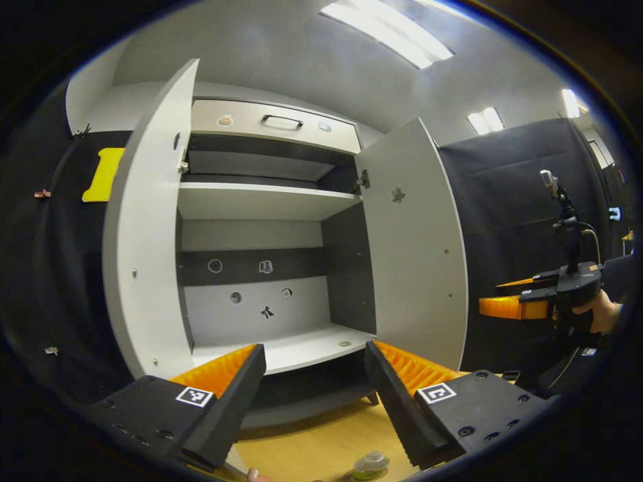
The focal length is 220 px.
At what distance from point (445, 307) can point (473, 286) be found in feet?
2.743

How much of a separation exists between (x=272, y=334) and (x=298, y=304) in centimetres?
15.0

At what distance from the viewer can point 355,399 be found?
17.93 inches

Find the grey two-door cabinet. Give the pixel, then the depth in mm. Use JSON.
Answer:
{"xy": [259, 201], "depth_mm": 524}

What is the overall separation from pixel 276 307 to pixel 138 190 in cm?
60.5

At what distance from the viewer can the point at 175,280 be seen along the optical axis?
305 millimetres

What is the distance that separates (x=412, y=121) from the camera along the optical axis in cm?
40.4

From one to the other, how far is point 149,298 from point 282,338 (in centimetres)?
52.1

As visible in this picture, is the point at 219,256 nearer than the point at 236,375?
No

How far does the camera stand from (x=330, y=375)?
2.051ft

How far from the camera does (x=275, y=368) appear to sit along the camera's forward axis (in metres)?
0.386

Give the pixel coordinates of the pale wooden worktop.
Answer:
(319, 442)

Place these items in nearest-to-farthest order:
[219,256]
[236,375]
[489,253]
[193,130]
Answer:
[236,375] < [193,130] < [219,256] < [489,253]

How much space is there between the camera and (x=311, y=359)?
43.6cm

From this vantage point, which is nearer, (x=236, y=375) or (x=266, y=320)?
(x=236, y=375)

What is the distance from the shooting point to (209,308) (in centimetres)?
56.2

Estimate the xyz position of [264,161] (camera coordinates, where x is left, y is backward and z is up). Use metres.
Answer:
(0.171, -0.602, 0.278)

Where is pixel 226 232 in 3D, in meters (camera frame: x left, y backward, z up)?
(0.302, -0.631, 0.031)

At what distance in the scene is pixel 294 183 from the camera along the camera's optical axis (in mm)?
789
